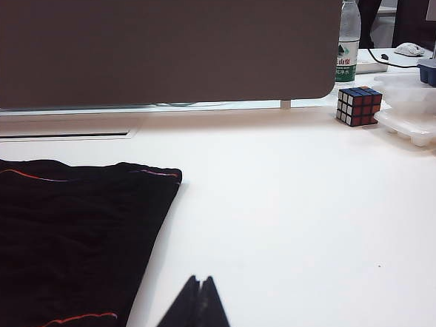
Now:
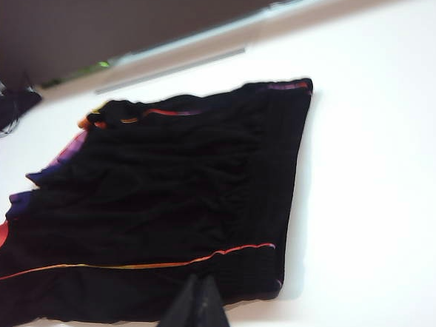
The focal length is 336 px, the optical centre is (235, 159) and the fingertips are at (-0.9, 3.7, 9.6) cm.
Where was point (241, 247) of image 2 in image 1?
[81, 316]
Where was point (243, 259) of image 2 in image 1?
out of view
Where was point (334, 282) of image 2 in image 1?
out of view
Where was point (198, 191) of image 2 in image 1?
[46, 259]
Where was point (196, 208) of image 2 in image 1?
[39, 277]
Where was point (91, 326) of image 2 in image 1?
out of view
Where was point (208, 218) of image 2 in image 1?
[51, 287]
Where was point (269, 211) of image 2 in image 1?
[118, 283]
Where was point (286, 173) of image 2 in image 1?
[142, 250]
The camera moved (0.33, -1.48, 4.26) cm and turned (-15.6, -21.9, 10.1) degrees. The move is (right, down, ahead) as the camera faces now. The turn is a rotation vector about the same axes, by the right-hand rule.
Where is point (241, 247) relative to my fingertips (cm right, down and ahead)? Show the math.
In image 1: (81, 316)
Lens distortion: small
With the camera's turn undone = (81, 316) rotated by (15.6, 21.9, -10.1) degrees = (243, 217)
Parallax in y = 217 - 247 = -30 px
Pixels from centre = 217 - 159 = 58 px
Depth = (focal length * move down - pixels from centre * move ahead) / parallax = (336 * (-1.48) - 58 * 4.26) / (-30) = (-497.28 - 247.08) / (-30) = -744.36 / (-30) = 24.8 cm
Right of the camera = (x - centre x) * depth / focal length = (241 - 235) * 24.8 / 336 = 0.4 cm
Down from the camera = (y - centre y) * depth / focal length = (247 - 159) * 24.8 / 336 = 6.5 cm
Offset = (right, down, depth) - fingertips = (0.4, 6.5, 24.8) - (-0.9, 3.7, 9.6) = (1.3, 2.8, 15.2) cm
Would closing now pinch that exact spot? no
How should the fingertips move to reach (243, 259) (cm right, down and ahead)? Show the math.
In image 1: out of view, so can't triangulate
Estimated depth: about 24.1 cm
Right of the camera = (x - centre x) * depth / focal length = (243 - 235) * 24.1 / 336 = 0.6 cm
Down from the camera = (y - centre y) * depth / focal length = (259 - 159) * 24.1 / 336 = 7.2 cm
Offset = (right, down, depth) - fingertips = (0.6, 7.2, 24.1) - (-0.9, 3.7, 9.6) = (1.5, 3.5, 14.5) cm
Would closing now pinch that exact spot? no
